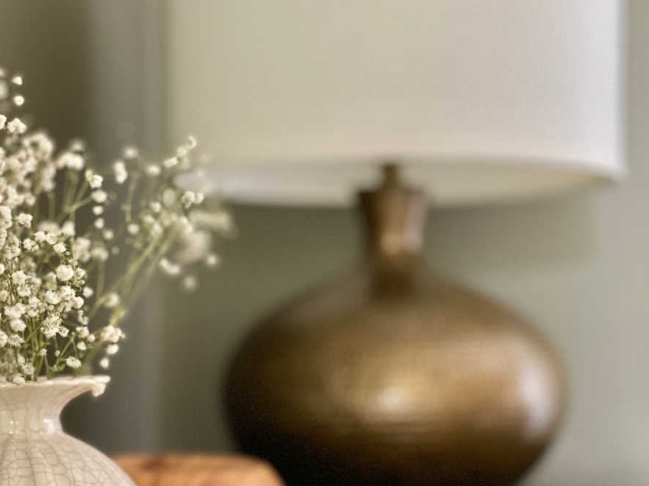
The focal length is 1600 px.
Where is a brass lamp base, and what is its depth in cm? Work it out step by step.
Location: (395, 387)
Edges: (232, 364), (561, 408)
Span in pixels = sqrt((561 - 232)^2 + (408 - 364)^2) = 332 px
Actual span ≈ 30.3 cm
Depth = focal length * actual span / span in pixels = 1600 * 30.3 / 332 = 146.0 cm
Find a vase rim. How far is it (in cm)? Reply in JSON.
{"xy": [39, 384], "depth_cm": 88.8}
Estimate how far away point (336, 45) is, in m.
1.384
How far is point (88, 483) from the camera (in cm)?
89.6
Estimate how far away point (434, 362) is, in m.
1.419
